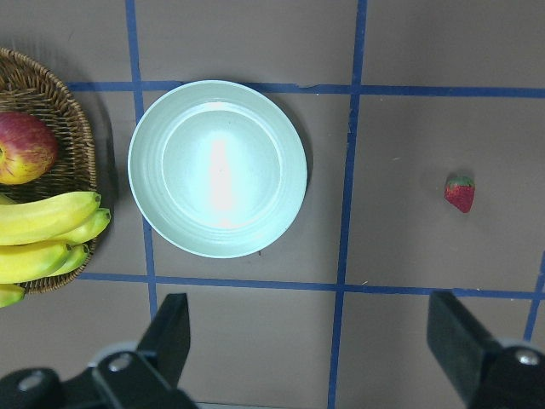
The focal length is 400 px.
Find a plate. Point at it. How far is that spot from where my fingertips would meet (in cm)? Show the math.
Where the fingertips would meet: at (308, 300), depth ≈ 15.9 cm
Plate: at (218, 162), depth ≈ 45.1 cm
Forward = object depth - fingertip depth = 45.1 - 15.9 = 29.2 cm
Right of the fingertips ≈ -8.1 cm
Down from the fingertips ≈ -8.5 cm
Distance = sqrt(forward^2 + right^2 + down^2) = sqrt(29.2^2 + (-8.1)^2 + (-8.5)^2) = 31.5 cm
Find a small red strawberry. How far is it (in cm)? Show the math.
Pixel: (461, 187)
Edge pixels: (459, 176), (459, 210)
Size in pixels = 210 - 176 = 34 px
Actual size ≈ 3.6 cm
Distance from the camera = focal length * actual size / size in pixels = 400 * 3.6 / 34 = 42.4 cm
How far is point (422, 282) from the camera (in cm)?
48.8
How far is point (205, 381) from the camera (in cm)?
54.9
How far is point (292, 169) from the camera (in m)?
0.439
